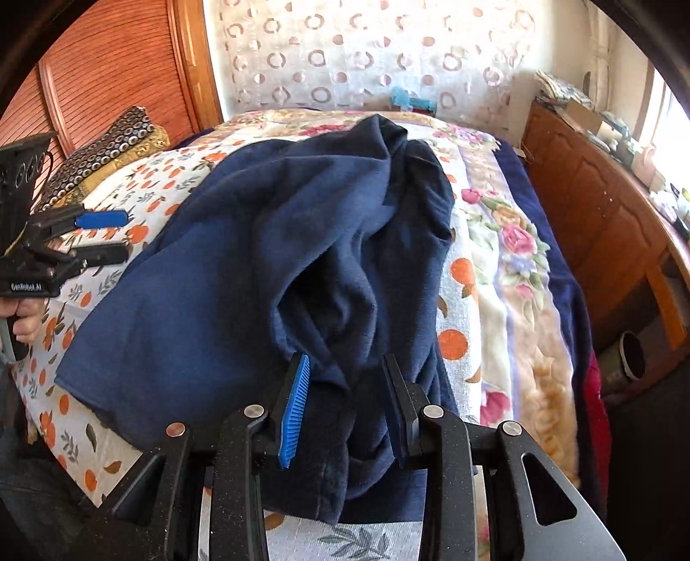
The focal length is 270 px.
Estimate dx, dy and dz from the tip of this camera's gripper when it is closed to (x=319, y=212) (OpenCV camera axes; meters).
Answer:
(-0.016, -0.081, 0.018)

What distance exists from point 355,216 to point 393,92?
1.928m

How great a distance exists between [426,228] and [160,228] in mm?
247

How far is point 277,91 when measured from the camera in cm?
161.0

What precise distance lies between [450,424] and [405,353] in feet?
0.171

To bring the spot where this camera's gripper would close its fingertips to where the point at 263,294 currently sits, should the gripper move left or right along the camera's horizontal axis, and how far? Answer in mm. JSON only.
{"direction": "left", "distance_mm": 41}

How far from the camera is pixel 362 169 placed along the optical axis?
0.546ft

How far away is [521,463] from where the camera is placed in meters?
0.049

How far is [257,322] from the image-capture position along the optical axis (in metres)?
0.135

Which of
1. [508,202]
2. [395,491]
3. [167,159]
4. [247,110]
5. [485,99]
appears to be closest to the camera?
[395,491]

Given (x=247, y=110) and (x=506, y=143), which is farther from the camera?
(x=247, y=110)

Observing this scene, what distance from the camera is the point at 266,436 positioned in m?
0.068

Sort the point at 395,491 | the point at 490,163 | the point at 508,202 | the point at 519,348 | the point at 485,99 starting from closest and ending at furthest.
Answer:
the point at 395,491, the point at 519,348, the point at 508,202, the point at 490,163, the point at 485,99

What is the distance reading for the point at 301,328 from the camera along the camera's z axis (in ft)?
0.409

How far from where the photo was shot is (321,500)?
85 mm

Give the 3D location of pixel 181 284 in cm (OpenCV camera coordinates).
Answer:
(-10.2, -0.5, 14.5)

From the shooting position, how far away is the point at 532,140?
4.179 feet

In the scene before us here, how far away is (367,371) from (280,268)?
6.5 centimetres

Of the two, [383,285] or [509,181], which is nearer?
[383,285]

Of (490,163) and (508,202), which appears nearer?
(508,202)

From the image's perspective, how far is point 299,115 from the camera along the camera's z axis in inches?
44.24

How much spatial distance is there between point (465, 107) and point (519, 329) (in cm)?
170.9

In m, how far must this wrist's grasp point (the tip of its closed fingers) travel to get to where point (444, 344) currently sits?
0.062

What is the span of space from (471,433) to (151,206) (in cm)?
35.9

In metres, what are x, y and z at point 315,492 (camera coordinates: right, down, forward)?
(-0.012, 0.081, 0.087)

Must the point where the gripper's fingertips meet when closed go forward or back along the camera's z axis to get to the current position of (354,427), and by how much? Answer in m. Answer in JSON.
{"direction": "back", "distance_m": 0.026}

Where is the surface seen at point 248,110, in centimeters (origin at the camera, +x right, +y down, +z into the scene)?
(-81.7, -153.4, 177.5)
